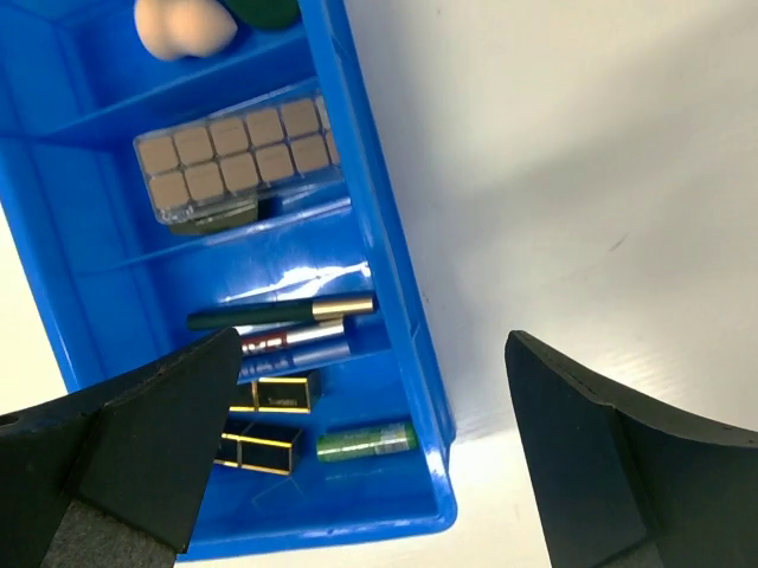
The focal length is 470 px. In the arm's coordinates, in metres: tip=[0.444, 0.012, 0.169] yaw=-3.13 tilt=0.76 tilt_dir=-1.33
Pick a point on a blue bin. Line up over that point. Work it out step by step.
Blue bin: pixel (409, 392)
Spot straight below the gripper: (432, 278)
Offset right in the picture: about -0.001 m
Offset up in the picture: about -0.044 m
Picture right, in the arm's axes = (cos(yaw), sin(yaw)) = (cos(-3.13), sin(-3.13)) = (-1.000, -0.012)
Picture up, in the arm's axes = (-sin(yaw), cos(yaw)) = (0.012, -1.000)
Move = offset right * picture right + offset up * picture up = -0.001 * (-1.000, -0.012) + (-0.044) * (0.012, -1.000) = (0.000, 0.044) m
Target = tip + move = (0.444, 0.012) + (0.000, 0.044) = (0.444, 0.056) m
Distance to move = sqrt(0.000^2 + 0.044^2) = 0.044 m
Already lined up (within 0.02 m)? 0.044 >= 0.02, so no
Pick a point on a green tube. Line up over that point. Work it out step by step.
Green tube: pixel (365, 441)
Spot straight below the gripper: (432, 278)
Offset right in the picture: about -0.039 m
Offset up in the picture: about -0.105 m
Picture right, in the arm's axes = (cos(yaw), sin(yaw)) = (cos(-3.13), sin(-3.13)) = (-1.000, -0.012)
Picture up, in the arm's axes = (-sin(yaw), cos(yaw)) = (0.012, -1.000)
Move = offset right * picture right + offset up * picture up = -0.039 * (-1.000, -0.012) + (-0.105) * (0.012, -1.000) = (0.038, 0.105) m
Target = tip + move = (0.444, 0.012) + (0.038, 0.105) = (0.482, 0.117) m
Distance to move = sqrt(0.038^2 + 0.105^2) = 0.112 m
Already lined up (within 0.02 m)? 0.112 >= 0.02, so no
